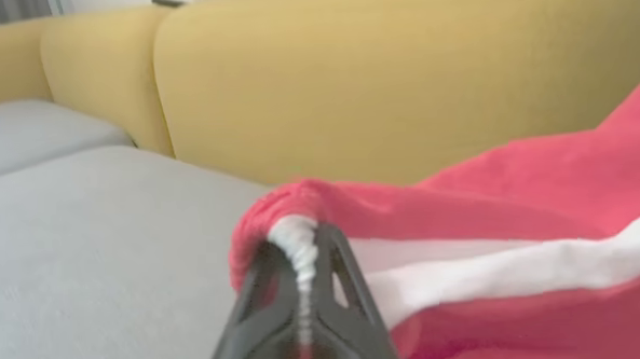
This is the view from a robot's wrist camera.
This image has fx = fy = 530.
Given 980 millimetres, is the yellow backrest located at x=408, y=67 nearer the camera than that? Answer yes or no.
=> Yes
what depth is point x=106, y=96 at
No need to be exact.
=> 1753 millimetres
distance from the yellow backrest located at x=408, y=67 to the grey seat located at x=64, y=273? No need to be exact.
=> 559 millimetres
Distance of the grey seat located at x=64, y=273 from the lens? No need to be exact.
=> 717 millimetres
